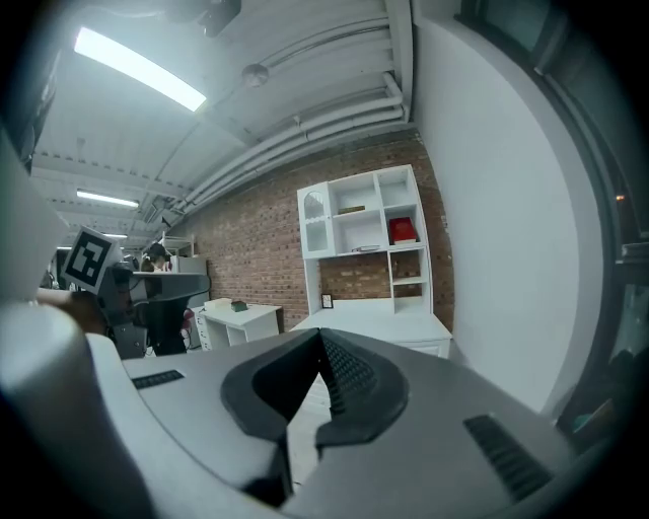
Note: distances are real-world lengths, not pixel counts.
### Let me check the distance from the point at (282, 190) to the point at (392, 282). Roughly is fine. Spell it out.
one hundred sixty-five centimetres

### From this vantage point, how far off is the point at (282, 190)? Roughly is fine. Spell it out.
one hundred eighty-four centimetres

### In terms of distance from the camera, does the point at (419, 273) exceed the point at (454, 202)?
yes

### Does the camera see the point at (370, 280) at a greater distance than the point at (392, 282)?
yes

